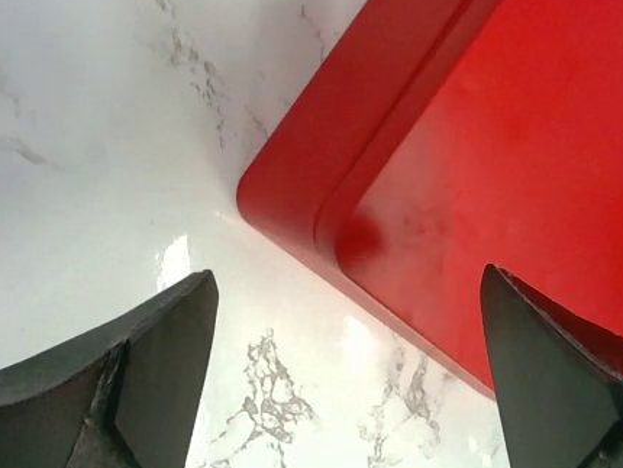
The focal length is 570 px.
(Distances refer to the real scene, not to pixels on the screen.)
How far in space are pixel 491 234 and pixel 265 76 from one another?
9.5 cm

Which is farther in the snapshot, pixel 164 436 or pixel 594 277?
pixel 594 277

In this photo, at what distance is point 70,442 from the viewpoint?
7.7 cm

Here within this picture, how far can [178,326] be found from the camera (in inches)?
4.79

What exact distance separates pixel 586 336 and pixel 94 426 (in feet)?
0.261

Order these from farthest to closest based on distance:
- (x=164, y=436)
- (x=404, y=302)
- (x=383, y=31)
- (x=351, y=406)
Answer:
1. (x=351, y=406)
2. (x=383, y=31)
3. (x=404, y=302)
4. (x=164, y=436)

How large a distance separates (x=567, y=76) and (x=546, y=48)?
1.4cm

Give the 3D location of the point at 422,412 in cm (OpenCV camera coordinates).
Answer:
(5.5, 8.8, 28.1)

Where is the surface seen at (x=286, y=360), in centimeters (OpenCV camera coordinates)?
(-1.0, 5.1, 23.2)

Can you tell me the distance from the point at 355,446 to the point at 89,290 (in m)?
0.143

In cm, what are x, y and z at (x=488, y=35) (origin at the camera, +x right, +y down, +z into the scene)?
(5.1, -5.7, 15.8)

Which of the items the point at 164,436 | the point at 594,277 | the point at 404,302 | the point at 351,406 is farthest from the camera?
the point at 351,406

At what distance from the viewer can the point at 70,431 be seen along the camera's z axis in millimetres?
77

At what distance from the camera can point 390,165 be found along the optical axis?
0.151 m

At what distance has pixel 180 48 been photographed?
0.184 metres

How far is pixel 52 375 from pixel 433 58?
125mm

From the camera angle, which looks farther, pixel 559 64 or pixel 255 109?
pixel 255 109

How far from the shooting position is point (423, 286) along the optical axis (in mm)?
166

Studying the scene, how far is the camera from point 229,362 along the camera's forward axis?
0.717 ft

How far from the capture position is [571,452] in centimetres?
8.8

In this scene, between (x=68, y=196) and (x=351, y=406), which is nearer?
(x=68, y=196)

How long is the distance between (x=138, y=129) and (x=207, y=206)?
35 millimetres

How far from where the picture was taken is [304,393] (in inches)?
9.47
